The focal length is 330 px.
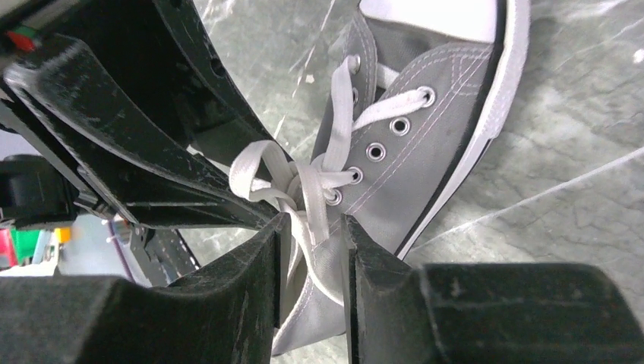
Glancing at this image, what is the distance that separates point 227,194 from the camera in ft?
0.488

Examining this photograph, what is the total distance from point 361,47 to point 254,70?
146mm

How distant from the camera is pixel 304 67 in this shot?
0.794 feet

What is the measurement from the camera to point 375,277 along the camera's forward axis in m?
0.074

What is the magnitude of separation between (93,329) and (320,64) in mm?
224

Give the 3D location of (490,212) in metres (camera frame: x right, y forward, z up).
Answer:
(0.085, 0.173, -0.017)

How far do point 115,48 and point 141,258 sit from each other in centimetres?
42.8

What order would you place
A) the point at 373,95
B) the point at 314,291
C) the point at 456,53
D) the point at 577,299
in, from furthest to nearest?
the point at 314,291 → the point at 373,95 → the point at 456,53 → the point at 577,299

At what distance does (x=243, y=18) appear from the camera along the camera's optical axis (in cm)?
28.0

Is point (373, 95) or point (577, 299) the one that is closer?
point (577, 299)

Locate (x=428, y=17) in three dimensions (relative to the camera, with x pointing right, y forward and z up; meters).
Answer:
(0.043, 0.139, 0.069)

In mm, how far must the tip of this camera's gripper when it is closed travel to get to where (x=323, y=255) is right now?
39

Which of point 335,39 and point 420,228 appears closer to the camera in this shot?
point 420,228

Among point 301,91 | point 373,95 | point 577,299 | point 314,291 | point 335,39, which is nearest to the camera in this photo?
point 577,299

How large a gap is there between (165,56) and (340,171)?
0.308ft

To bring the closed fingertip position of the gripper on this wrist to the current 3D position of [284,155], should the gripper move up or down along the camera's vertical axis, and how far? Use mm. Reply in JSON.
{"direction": "up", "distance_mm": 31}

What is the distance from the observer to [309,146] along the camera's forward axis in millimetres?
248

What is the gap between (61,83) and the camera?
0.097 metres

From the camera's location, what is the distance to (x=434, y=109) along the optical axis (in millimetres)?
145

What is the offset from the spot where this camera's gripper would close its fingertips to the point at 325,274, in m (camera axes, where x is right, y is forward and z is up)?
(0.004, 0.035, -0.034)

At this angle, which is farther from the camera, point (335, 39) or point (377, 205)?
point (335, 39)

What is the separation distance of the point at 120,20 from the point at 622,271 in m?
0.231

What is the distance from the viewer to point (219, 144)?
0.176 m

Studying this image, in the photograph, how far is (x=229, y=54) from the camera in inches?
11.72

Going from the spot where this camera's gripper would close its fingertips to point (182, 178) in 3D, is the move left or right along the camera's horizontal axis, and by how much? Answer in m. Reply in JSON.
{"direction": "left", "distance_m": 0.054}

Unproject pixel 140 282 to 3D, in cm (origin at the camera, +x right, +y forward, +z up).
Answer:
(-28.4, 49.3, -15.4)

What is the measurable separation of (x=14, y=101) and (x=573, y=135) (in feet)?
0.709
